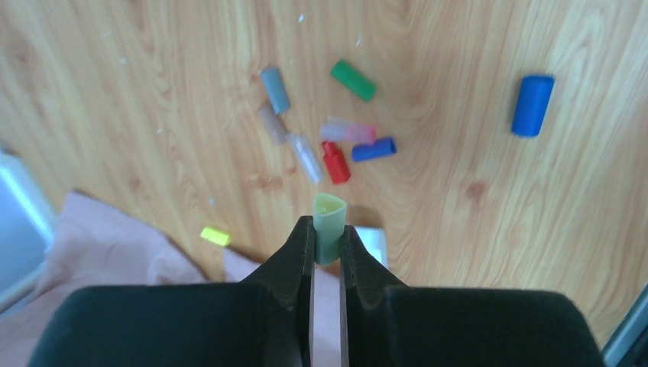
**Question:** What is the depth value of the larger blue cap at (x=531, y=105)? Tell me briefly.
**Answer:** Looks like 17.4 cm.

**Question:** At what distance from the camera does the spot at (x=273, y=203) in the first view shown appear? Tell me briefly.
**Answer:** 30.4 cm from the camera.

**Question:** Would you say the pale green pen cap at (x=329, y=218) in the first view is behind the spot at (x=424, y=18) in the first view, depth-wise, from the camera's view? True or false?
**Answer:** False

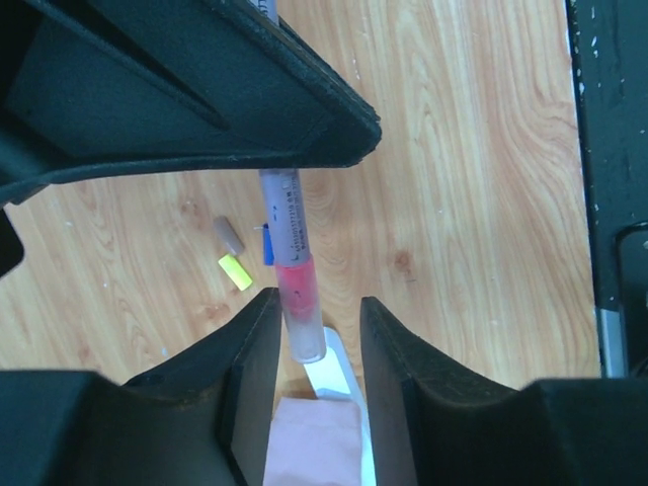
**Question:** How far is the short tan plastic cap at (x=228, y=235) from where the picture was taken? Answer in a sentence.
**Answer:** The camera is 34.1 cm from the short tan plastic cap at (x=228, y=235).

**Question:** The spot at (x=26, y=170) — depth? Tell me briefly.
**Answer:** About 10.3 cm from the camera.

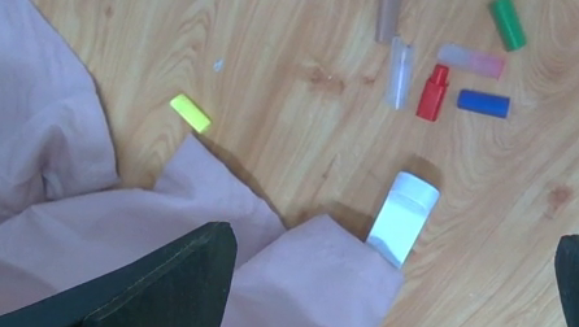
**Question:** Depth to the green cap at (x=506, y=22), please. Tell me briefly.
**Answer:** Depth: 30.2 cm.

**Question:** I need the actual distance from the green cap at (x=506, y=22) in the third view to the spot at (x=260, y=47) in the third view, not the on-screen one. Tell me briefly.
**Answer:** 16.6 cm or so.

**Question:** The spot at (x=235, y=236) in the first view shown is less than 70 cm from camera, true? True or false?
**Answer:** True

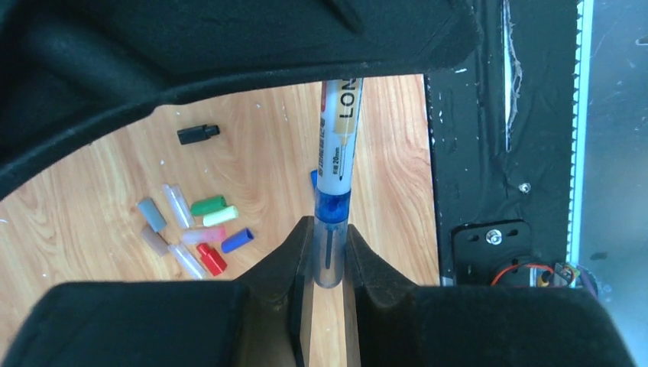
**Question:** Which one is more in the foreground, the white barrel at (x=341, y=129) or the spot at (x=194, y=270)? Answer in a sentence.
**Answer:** Pretty sure it's the white barrel at (x=341, y=129).

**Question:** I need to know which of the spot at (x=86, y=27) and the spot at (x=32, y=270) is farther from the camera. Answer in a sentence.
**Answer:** The farther one is the spot at (x=32, y=270).

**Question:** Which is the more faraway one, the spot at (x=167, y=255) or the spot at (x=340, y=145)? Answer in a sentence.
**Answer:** The spot at (x=167, y=255) is the more distant one.

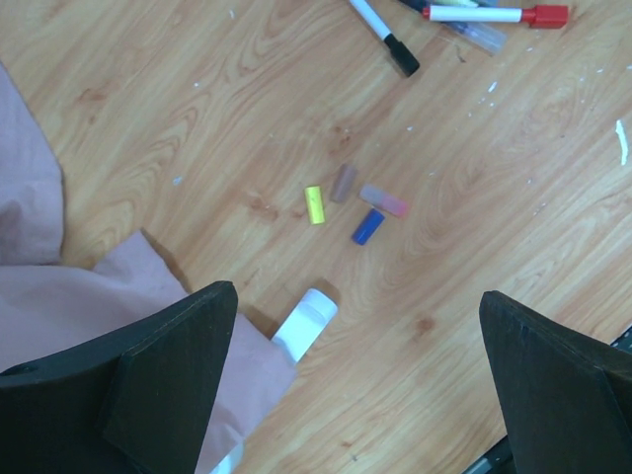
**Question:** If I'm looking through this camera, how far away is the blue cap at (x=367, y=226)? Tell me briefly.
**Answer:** Roughly 34.5 cm from the viewpoint.

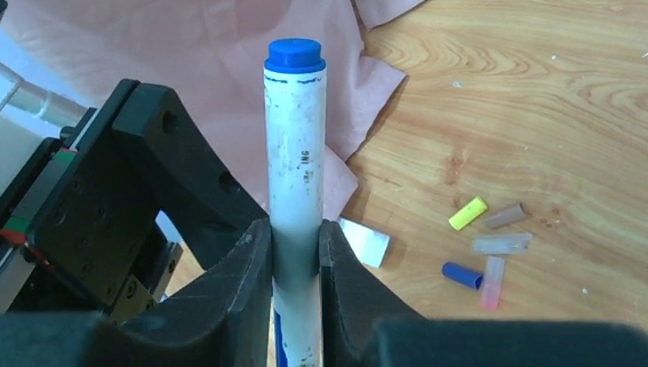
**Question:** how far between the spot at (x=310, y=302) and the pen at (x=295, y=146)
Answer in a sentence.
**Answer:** They're about 4.9 cm apart.

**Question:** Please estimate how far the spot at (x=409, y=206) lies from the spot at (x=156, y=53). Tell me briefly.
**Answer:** About 26.1 cm, straight-line.

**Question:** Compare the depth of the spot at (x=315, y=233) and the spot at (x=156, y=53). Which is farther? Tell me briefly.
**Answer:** The spot at (x=156, y=53), by depth.

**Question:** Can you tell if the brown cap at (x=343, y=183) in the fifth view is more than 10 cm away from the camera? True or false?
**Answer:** True

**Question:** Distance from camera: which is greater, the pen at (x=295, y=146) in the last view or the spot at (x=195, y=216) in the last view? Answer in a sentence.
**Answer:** I'd go with the spot at (x=195, y=216) in the last view.

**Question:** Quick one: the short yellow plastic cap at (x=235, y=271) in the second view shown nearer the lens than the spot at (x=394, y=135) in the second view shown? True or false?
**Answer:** False

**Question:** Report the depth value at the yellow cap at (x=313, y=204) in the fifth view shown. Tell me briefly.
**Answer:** Roughly 35.1 cm.

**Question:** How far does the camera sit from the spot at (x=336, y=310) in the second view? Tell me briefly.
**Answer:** About 33.7 cm from the camera.

